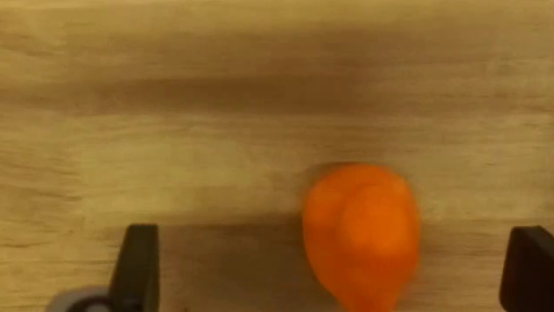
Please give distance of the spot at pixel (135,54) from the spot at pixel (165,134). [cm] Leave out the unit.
3
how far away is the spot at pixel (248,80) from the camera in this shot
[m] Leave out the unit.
0.22
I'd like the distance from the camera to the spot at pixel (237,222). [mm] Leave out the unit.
225
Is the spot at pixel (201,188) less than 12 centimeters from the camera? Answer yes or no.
no
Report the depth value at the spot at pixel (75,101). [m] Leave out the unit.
0.22
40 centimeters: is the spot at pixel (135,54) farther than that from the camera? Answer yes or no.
no
